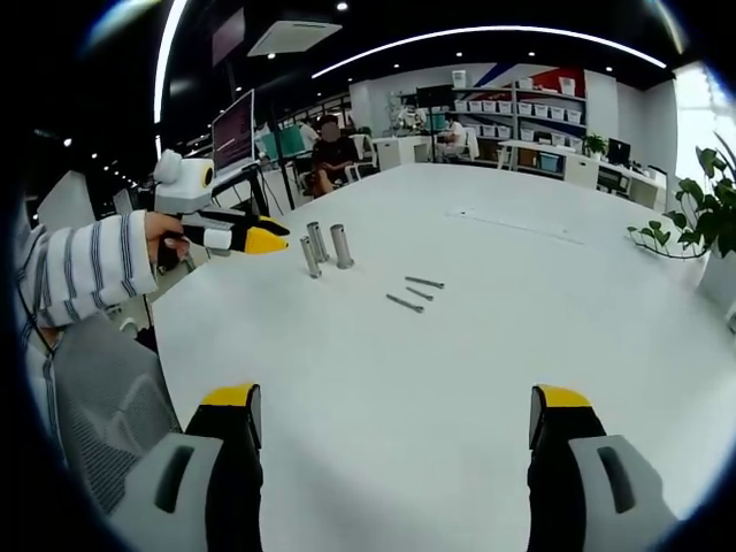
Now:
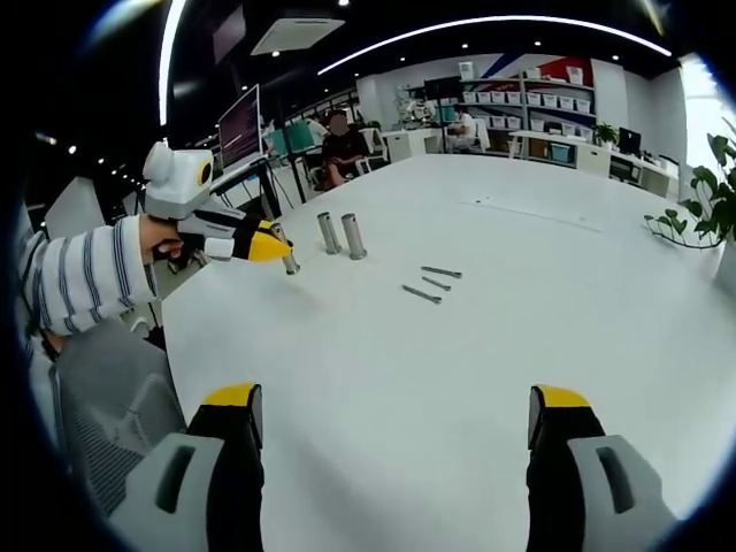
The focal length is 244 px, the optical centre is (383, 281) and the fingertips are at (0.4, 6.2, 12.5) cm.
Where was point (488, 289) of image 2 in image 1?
[470, 299]
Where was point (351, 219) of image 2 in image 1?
[339, 229]
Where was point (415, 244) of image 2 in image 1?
[402, 254]
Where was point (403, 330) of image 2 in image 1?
[387, 338]
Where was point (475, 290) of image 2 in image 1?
[460, 300]
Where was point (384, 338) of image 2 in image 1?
[370, 345]
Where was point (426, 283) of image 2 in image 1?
[409, 293]
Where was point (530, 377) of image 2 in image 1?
[522, 384]
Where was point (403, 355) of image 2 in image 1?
[387, 361]
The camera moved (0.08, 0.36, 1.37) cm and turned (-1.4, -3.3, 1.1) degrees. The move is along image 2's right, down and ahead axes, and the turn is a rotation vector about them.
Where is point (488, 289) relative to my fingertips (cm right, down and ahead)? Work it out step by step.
Match in image 1: (470, 299)
Lens distortion: small
With the camera's turn undone = (470, 299) rotated by (1.4, 3.3, -1.1) degrees = (486, 292)
Shift in y = 292 − 289 = 3 px, too small to triangulate
Depth ≈ 25.1 cm
Right of the camera ≈ 11.5 cm
Down from the camera ≈ 0.9 cm
Offset = (right, down, depth) − fingertips = (11.5, 0.9, 25.1) − (0.4, 6.2, 12.5) = (11.1, -5.3, 12.6) cm
Between the fingers? no
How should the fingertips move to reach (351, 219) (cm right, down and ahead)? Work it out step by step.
Match in image 1: (339, 229)
Lens distortion: small
With the camera's turn undone = (339, 229) rotated by (1.4, 3.3, -1.1) degrees = (352, 224)
Shift in y = 224 − 219 = 5 px, too small to triangulate
Depth ≈ 31.8 cm
Right of the camera ≈ -4.4 cm
Down from the camera ≈ -8.4 cm
Offset = (right, down, depth) − fingertips = (-4.4, -8.4, 31.8) − (0.4, 6.2, 12.5) = (-4.8, -14.6, 19.3) cm
Between the fingers? no
